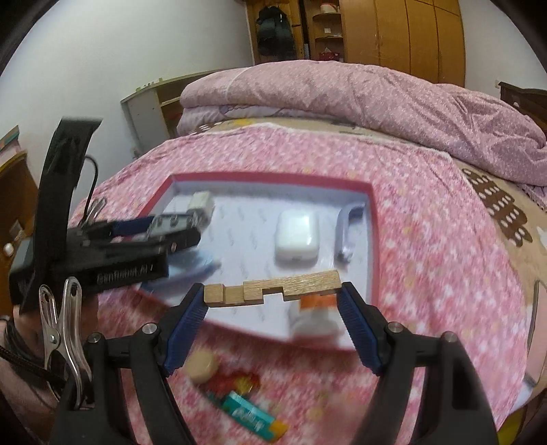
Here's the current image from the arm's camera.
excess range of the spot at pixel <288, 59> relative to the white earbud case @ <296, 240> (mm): 2061
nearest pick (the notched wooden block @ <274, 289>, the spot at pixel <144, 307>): notched wooden block @ <274, 289>
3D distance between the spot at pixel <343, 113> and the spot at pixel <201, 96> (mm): 549
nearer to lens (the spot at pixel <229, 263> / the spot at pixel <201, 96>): spot at pixel <229, 263>
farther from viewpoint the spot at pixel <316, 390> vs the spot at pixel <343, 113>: spot at pixel <343, 113>
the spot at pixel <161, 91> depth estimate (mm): 1040
